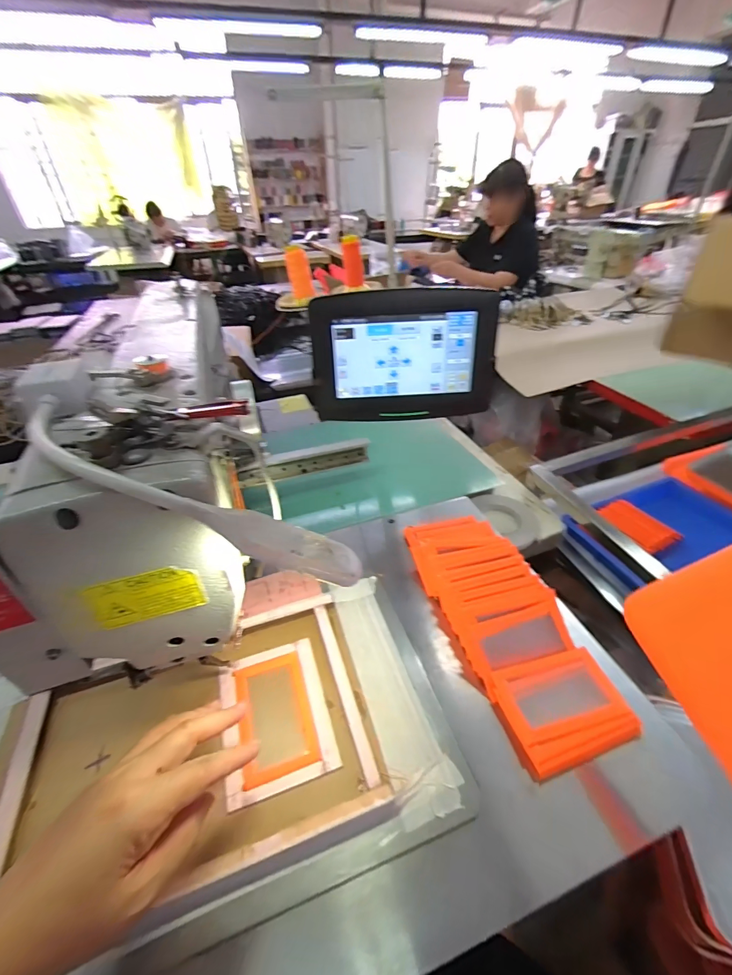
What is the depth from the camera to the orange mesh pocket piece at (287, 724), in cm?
35.8
